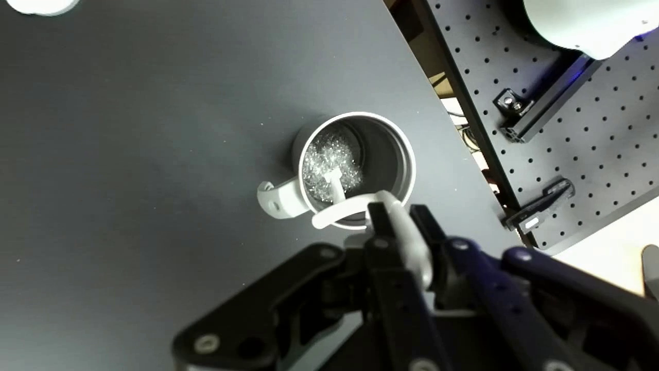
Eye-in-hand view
<question>What's the spatial distance between the surface at (584, 195) and the surface at (109, 218)?
a: 647 mm
b: 119 mm
c: 368 mm
d: 209 mm</question>
<answer>a: 647 mm</answer>
<question>What is the distance between the perforated board at (592, 149) and the curved white handle at (410, 237), measured point to point?
a: 762 mm
b: 1097 mm
c: 367 mm
d: 529 mm</question>
<answer>d: 529 mm</answer>
<question>So how far away from us is the surface at (109, 218) in this picture?
a: 481 mm
b: 974 mm</question>
<answer>a: 481 mm</answer>
<question>Are the camera and the surface at (252, 254) separated by more than 700 mm?
a: Yes
b: No</question>
<answer>b: No</answer>
<question>I'm trying to figure out if the curved white handle at (410, 237) or the perforated board at (592, 149) is closer to the camera. Which?
a: the perforated board
b: the curved white handle</question>
<answer>b: the curved white handle</answer>
<question>How far does the surface at (565, 202) lie from the point of view of this shot?
a: 265 mm
b: 378 mm
c: 539 mm</question>
<answer>c: 539 mm</answer>
<question>From the camera's viewpoint, is the surface at (584, 195) closer in than the surface at (376, 286)?
a: Yes
b: No</question>
<answer>b: No</answer>
<question>how far away is the surface at (636, 129) from the camera in this shot
a: 265 mm
b: 535 mm</question>
<answer>b: 535 mm</answer>
